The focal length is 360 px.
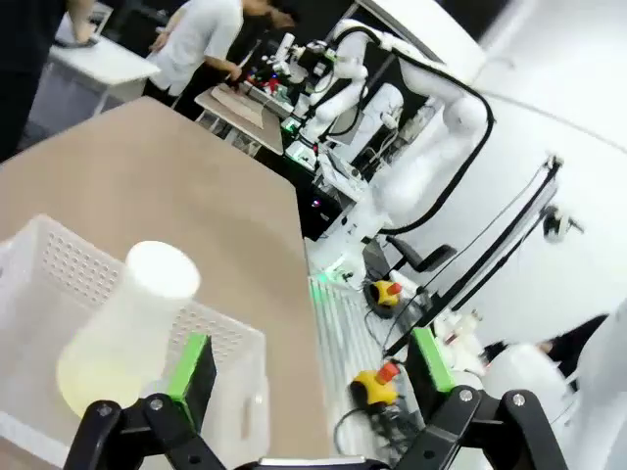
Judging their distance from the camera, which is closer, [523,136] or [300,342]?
[300,342]

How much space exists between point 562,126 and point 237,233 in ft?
11.713

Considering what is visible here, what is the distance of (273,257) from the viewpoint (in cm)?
72.2

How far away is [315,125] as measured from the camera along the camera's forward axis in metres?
2.048

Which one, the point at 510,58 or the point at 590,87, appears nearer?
the point at 590,87

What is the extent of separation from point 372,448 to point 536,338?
223.3 cm

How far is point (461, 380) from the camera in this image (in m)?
1.060

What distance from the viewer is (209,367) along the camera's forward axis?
12.9 centimetres

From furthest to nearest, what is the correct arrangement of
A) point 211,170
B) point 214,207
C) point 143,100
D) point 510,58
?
1. point 510,58
2. point 143,100
3. point 211,170
4. point 214,207

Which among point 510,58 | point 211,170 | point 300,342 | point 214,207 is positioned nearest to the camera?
point 300,342

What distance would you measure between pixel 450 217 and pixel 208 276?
12.054 ft

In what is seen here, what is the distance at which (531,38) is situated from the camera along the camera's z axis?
11.904 ft

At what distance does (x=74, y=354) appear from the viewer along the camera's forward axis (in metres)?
0.236

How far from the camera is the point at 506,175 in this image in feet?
10.724

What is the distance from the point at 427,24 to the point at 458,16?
0.582 metres

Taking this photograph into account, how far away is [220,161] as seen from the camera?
95.5 centimetres

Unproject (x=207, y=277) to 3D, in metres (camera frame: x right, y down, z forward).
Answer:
(-0.162, 0.056, 0.531)

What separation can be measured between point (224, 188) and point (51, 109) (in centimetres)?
225.6

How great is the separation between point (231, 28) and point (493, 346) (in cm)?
280.4

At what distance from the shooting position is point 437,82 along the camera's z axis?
905 millimetres

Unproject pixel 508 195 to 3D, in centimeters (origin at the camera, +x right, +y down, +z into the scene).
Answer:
(195.8, -45.6, 312.5)

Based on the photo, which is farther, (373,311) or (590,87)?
(590,87)

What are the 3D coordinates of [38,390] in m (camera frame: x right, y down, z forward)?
(-0.242, 0.132, 0.226)
